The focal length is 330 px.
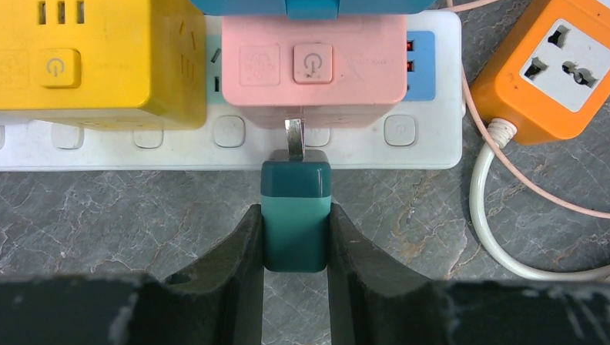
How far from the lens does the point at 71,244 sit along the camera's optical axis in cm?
19.8

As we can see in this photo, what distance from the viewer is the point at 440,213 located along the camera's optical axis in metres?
0.191

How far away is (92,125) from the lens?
0.472 ft

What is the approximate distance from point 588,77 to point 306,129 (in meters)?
0.139

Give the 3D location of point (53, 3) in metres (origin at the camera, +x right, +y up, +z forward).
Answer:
(-0.082, 0.055, 0.107)

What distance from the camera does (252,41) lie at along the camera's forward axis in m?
0.106

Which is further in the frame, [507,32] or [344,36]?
[507,32]

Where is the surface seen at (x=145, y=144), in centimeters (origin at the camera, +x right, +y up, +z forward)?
(-8.2, 1.4, 17.0)

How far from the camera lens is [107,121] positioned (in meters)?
0.134

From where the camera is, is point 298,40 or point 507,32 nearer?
point 298,40

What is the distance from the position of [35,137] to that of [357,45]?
0.547ft

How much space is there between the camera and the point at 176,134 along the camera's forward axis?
16.9 centimetres

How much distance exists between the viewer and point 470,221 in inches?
7.51

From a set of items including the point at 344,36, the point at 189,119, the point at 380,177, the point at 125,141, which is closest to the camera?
the point at 344,36

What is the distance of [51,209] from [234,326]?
0.195 meters

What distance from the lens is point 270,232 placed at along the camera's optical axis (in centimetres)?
12.6

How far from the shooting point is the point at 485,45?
7.47 inches

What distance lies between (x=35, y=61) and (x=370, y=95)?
4.30 inches

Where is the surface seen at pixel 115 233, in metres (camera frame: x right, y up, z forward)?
(-0.114, -0.037, 0.197)

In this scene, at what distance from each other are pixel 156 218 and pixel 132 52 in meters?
0.116

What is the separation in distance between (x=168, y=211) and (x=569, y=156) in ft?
0.767

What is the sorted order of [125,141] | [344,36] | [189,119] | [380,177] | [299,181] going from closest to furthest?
1. [344,36]
2. [299,181]
3. [189,119]
4. [125,141]
5. [380,177]
